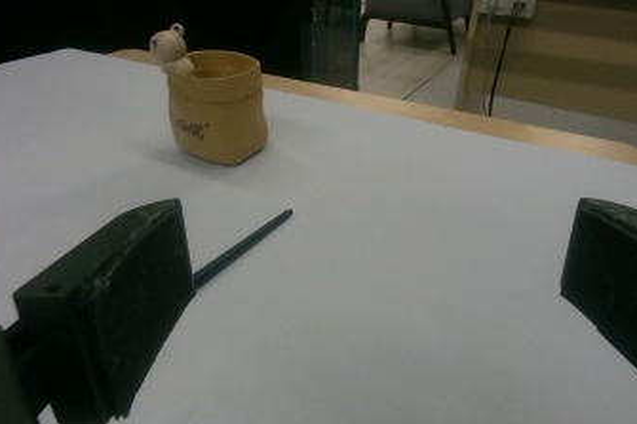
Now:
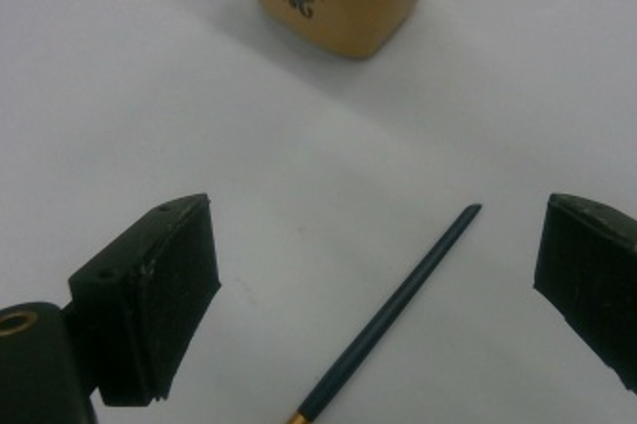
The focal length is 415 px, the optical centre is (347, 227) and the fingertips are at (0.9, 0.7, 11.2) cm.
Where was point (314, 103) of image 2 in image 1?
[204, 182]
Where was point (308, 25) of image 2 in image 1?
[202, 145]
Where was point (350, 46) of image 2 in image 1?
[226, 157]
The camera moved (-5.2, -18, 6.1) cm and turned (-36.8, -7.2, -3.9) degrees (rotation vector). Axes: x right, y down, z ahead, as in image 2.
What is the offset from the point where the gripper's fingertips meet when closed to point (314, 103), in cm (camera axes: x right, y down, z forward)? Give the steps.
Match in image 1: (204, 182)
Lens distortion: small
Without the rotation = (204, 182) rotated by (36.8, 7.2, 3.9) degrees = (238, -163)
Disparity in y = -163 - 103 = -266 px
Pixels from centre = -163 - 227 = -390 px
Depth = (focal length * move down - pixels from centre * move ahead) / disparity = (415 * (-18) - (-390) * 6.1) / (-266) = (-7470 - (-2379)) / (-266) = -5091 / (-266) = 19.1 cm
Right of the camera = (x - centre x) * depth / focal length = (314 - 347) * 19.1 / 415 = -1.5 cm
Down from the camera = (y - centre y) * depth / focal length = (103 - 227) * 19.1 / 415 = -5.7 cm
From the fingertips = (right, down, depth) - fingertips = (-1.5, -5.7, 19.1) - (0.9, 0.7, 11.2) = (-2.4, -6.4, 7.9) cm
Would the fingertips close on that exact spot? no
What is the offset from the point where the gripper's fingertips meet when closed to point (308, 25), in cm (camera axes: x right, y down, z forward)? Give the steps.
Match in image 1: (202, 145)
Lens distortion: small
Without the rotation = (202, 145) rotated by (36.8, 7.2, 3.9) degrees = (228, -234)
Disparity in y = -234 - 25 = -259 px
Pixels from centre = -234 - 227 = -461 px
Depth = (focal length * move down - pixels from centre * move ahead) / disparity = (415 * (-18) - (-461) * 6.1) / (-259) = (-7470 - (-2812.1)) / (-259) = -4657.9 / (-259) = 18.0 cm
Right of the camera = (x - centre x) * depth / focal length = (308 - 347) * 18.0 / 415 = -1.7 cm
Down from the camera = (y - centre y) * depth / focal length = (25 - 227) * 18.0 / 415 = -8.8 cm
From the fingertips = (right, down, depth) - fingertips = (-1.7, -8.8, 18.0) - (0.9, 0.7, 11.2) = (-2.6, -9.5, 6.8) cm
Would the fingertips close on that exact spot? no
